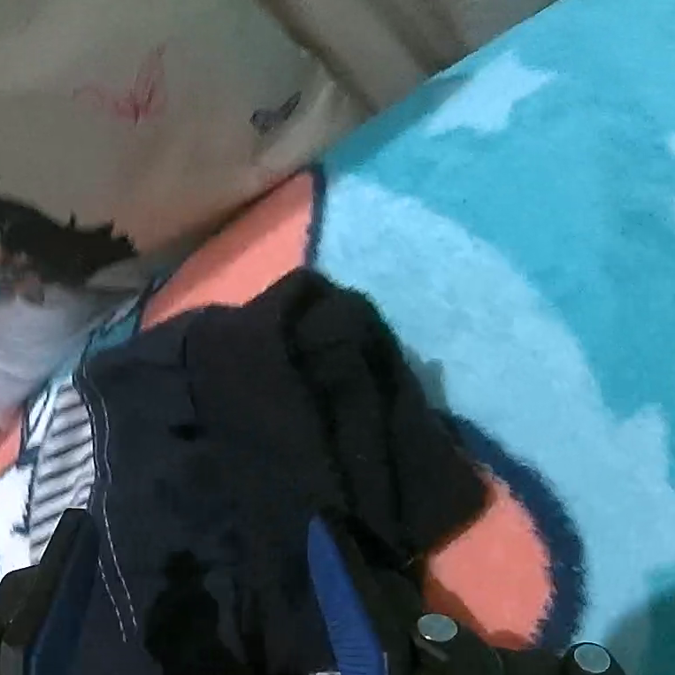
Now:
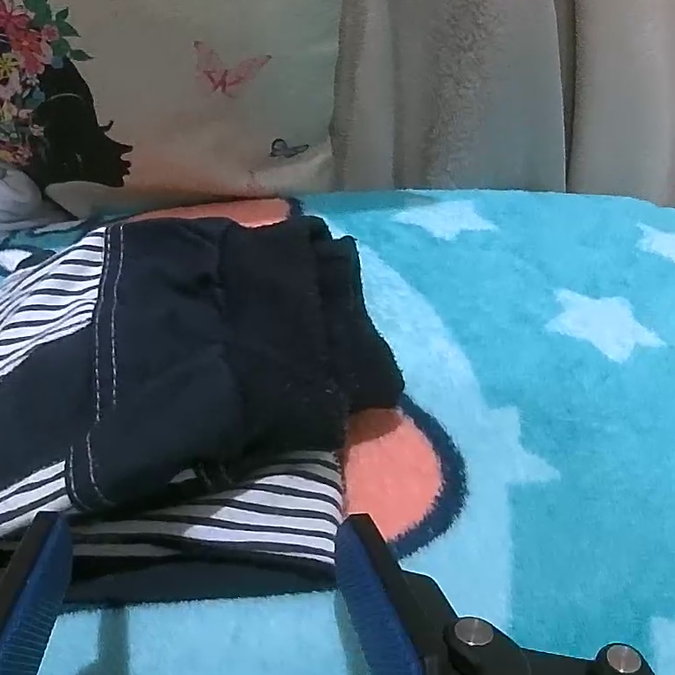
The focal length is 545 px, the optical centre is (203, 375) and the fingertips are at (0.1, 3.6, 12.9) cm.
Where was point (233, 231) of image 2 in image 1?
[193, 345]
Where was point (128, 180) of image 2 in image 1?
[139, 246]
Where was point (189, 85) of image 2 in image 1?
[108, 132]
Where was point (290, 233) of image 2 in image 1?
[260, 326]
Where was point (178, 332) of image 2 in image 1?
[177, 505]
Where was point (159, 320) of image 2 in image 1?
[153, 493]
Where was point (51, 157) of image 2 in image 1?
[56, 269]
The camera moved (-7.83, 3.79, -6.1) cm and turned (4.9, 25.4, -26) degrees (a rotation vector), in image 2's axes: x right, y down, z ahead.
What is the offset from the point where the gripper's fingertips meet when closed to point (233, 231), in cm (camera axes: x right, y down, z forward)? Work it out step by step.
Match in image 1: (193, 345)
Lens distortion: small
Corrected for the turn = (193, 345) rotated by (-4.9, -25.4, 26) degrees = (-53, 330)
Parallax in x = -53 - 233 = -286 px
Pixels from centre = -53 - 203 = -256 px
Depth = (focal length · move right - pixels from centre · move ahead) / parallax = (545 · (-7.83) - (-256) · (-6.1)) / (-286) = (-4267.35 - 1561.6) / (-286) = -5828.95 / (-286) = 20.4 cm
Right of the camera = (x - centre x) · depth / focal length = (233 - 203) · 20.4 / 545 = 1.1 cm
Down from the camera = (y - centre y) · depth / focal length = (231 - 375) · 20.4 / 545 = -5.4 cm
Offset = (right, down, depth) - fingertips = (1.1, -5.4, 20.4) - (0.1, 3.6, 12.9) = (1.0, -9.0, 7.5) cm
Would closing now pinch that exact spot? no
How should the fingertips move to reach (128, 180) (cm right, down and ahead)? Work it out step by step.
Match in image 1: (139, 246)
Lens distortion: small
Corrected for the turn = (139, 246) rotated by (-4.9, -25.4, 26) degrees = (-59, 204)
Parallax in x = -59 - 128 = -187 px
Pixels from centre = -59 - 203 = -262 px
Depth = (focal length · move right - pixels from centre · move ahead) / parallax = (545 · (-7.83) - (-262) · (-6.1)) / (-187) = (-4267.35 - 1598.2) / (-187) = -5865.55 / (-187) = 31.4 cm
Right of the camera ≈ -4.5 cm
Down from the camera ≈ -11.9 cm
Offset = (right, down, depth) - fingertips = (-4.5, -11.9, 31.4) - (0.1, 3.6, 12.9) = (-4.6, -15.5, 18.5) cm
Would closing now pinch that exact spot? no
